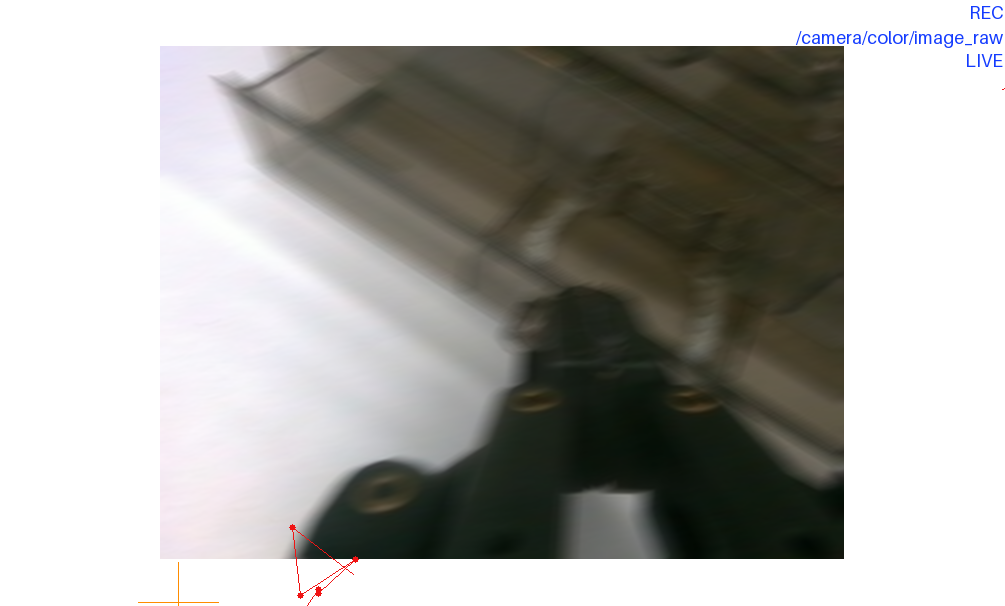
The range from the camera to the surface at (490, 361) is 131 millimetres.
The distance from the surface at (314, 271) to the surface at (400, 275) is 24 millimetres.
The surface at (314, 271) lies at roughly 139 millimetres from the camera.
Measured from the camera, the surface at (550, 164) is 110 millimetres away.
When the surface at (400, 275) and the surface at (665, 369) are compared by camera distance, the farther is the surface at (400, 275).
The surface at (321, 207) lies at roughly 150 millimetres from the camera.
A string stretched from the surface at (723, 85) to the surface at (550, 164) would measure 45 millimetres.
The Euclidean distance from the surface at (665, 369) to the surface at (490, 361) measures 64 millimetres.
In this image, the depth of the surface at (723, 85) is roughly 72 millimetres.
